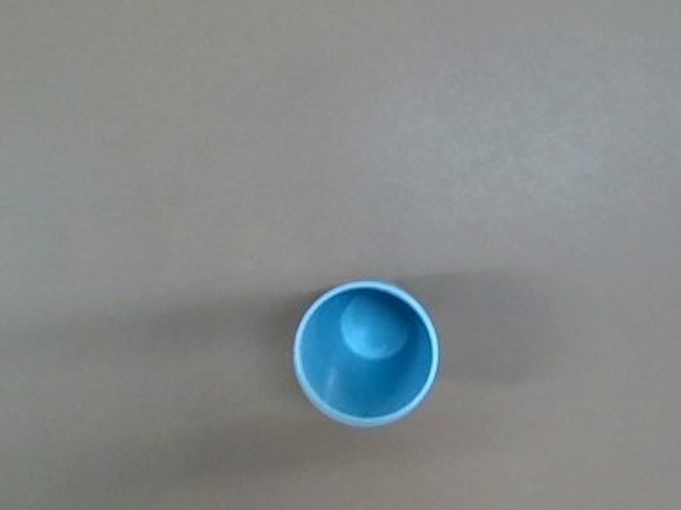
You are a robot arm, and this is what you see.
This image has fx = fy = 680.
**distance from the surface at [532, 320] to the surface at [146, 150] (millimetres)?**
roughly 276 mm

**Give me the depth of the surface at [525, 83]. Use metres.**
Around 0.434 m.

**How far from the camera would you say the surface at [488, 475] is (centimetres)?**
Close to 45.4 cm.

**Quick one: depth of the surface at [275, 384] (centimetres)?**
46.8 cm from the camera.

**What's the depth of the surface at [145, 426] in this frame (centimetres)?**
Somewhere near 48.1 cm.

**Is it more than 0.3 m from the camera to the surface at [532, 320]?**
yes

